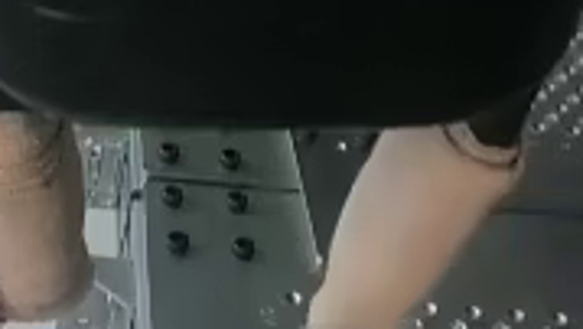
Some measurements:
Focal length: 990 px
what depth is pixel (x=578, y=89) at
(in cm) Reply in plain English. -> Pixel (x=578, y=89) lies at roughly 60.8 centimetres from the camera.
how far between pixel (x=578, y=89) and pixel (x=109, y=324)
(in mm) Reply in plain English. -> Taking depth into account, pixel (x=578, y=89) and pixel (x=109, y=324) are 327 millimetres apart.
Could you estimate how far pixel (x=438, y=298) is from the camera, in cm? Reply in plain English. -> Pixel (x=438, y=298) has a depth from the camera of 44.4 centimetres.
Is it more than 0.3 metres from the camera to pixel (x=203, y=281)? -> yep
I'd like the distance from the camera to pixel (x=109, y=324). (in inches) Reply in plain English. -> Seen from the camera, pixel (x=109, y=324) lies at a depth of 16.6 inches.
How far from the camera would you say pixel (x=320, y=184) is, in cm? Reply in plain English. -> The distance between the lens and pixel (x=320, y=184) is 47.7 centimetres.
